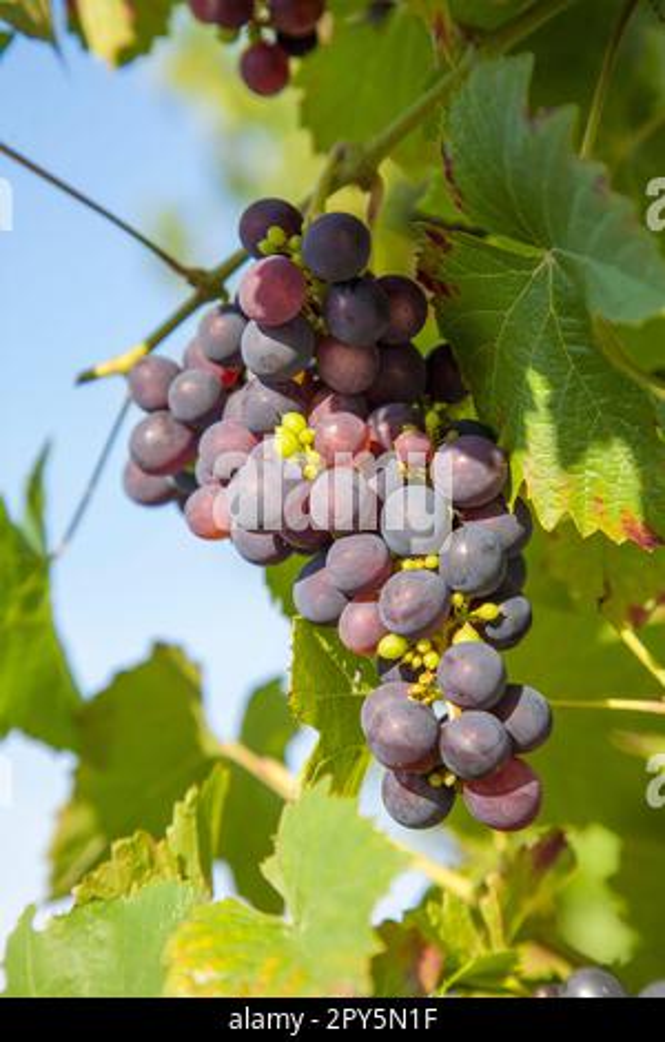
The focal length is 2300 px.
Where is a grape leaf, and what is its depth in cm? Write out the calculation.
Location: (131, 761)
Opposite edges: (58, 894), (187, 661)
Size in pixels = √((187 − 58)² + (894 − 661)²) = 266 px
Physical size ≈ 8.6 cm
Depth = focal length × physical size ÷ size in pixels = 2300 × 8.6 ÷ 266 = 74.4 cm
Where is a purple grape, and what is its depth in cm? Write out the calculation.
Location: (506, 797)
Opposite edges: (468, 810), (539, 785)
Size in pixels = √((539 − 468)² + (810 − 785)²) = 75 px
Physical size ≈ 1.7 cm
Depth = focal length × physical size ÷ size in pixels = 2300 × 1.7 ÷ 75 = 52.1 cm
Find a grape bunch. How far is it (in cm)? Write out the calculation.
Location: (360, 502)
Opposite edges: (240, 222), (519, 825)
Size in pixels = √((519 − 240)² + (825 − 222)²) = 664 px
Physical size ≈ 15.4 cm
Depth = focal length × physical size ÷ size in pixels = 2300 × 15.4 ÷ 664 = 53.3 cm
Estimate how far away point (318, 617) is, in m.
0.539
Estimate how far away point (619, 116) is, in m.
0.677
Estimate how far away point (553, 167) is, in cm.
50.1
